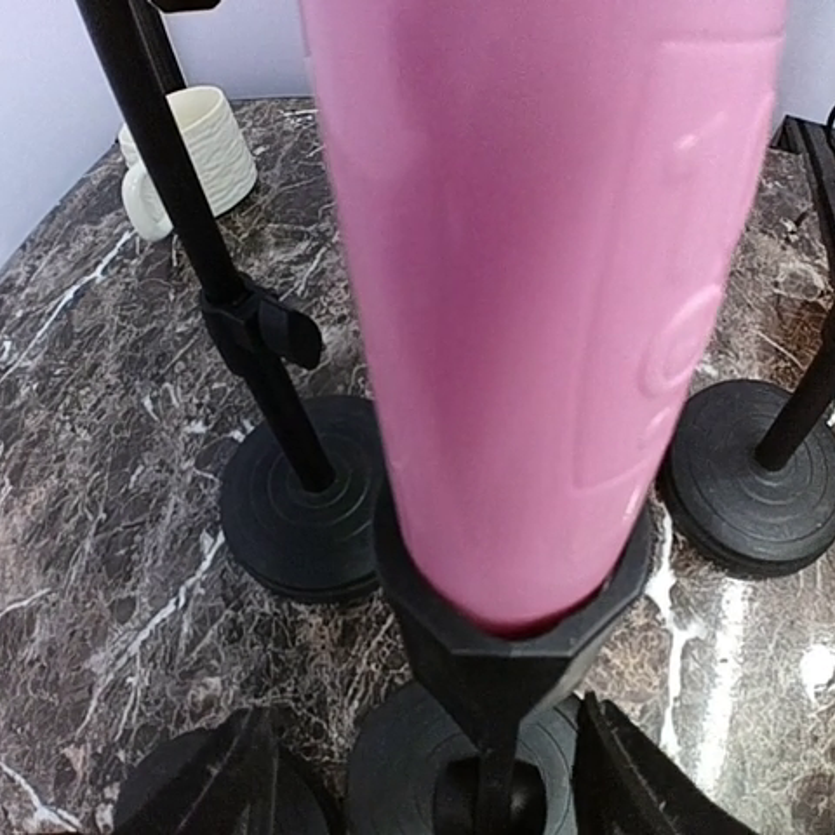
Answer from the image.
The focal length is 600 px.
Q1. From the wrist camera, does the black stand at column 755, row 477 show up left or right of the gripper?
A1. right

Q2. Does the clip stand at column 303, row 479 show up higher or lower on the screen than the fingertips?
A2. higher

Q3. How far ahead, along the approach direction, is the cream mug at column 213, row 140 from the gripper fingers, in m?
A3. 0.392m

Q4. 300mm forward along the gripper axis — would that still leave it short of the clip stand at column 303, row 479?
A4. no

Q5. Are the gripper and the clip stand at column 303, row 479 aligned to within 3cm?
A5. no

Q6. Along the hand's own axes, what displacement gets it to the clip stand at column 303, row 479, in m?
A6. left: 0.053m, down: 0.049m, forward: 0.176m

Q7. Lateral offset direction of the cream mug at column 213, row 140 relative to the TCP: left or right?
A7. left

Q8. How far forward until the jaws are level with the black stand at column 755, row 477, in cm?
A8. 16.3cm

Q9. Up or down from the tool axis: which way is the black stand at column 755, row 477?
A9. down

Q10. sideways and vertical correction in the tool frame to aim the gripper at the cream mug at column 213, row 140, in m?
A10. left: 0.154m, up: 0.118m

